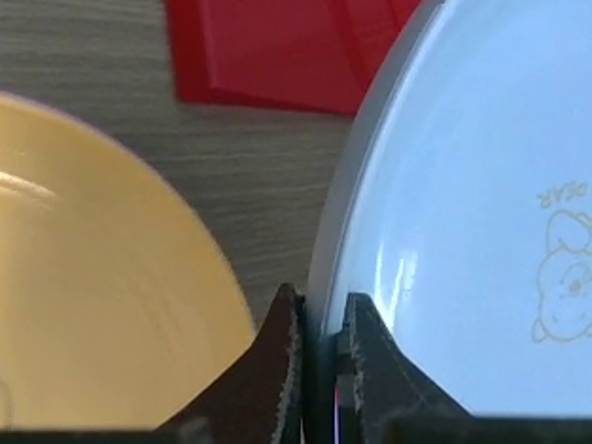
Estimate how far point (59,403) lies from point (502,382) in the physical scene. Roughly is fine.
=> 15 cm
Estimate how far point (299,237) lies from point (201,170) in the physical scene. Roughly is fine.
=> 5 cm
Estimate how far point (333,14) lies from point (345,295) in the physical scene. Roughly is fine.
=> 27 cm
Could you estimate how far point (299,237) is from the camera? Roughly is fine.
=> 33 cm
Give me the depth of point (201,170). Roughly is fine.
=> 31 cm
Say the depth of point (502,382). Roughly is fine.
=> 19 cm
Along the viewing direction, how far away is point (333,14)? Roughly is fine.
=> 37 cm
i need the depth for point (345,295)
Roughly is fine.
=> 12 cm
